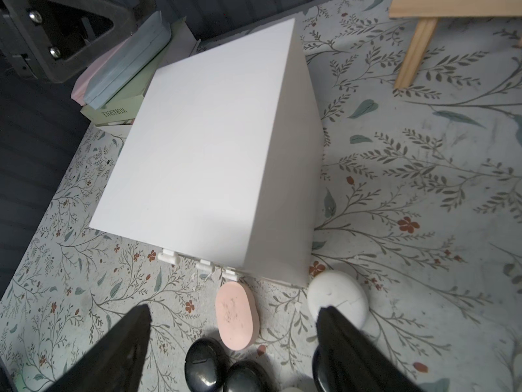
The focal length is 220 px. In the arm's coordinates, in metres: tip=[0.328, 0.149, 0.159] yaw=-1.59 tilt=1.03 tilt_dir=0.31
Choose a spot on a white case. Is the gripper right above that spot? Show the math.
White case: at (335, 292)
Where the gripper would land: (309, 317)
Error right in the image ≈ 0.029 m
Error up in the image ≈ 0.018 m
Image right, in the arm's axes = (cos(yaw), sin(yaw)) = (cos(-1.59), sin(-1.59)) = (-0.019, -1.000)
Image up, in the arm's axes = (-sin(yaw), cos(yaw)) = (1.000, -0.019)
Move = error right × image right + error up × image up = 0.029 × (-0.019, -1.000) + 0.018 × (1.000, -0.019) = (0.017, -0.029) m
New position = tip + move = (0.328, 0.149) + (0.017, -0.029) = (0.345, 0.120) m
Distance to move = √(0.017² + (-0.029)²) = 0.034 m
Lined up (within 0.02 m)? 0.034 ≥ 0.02, so no
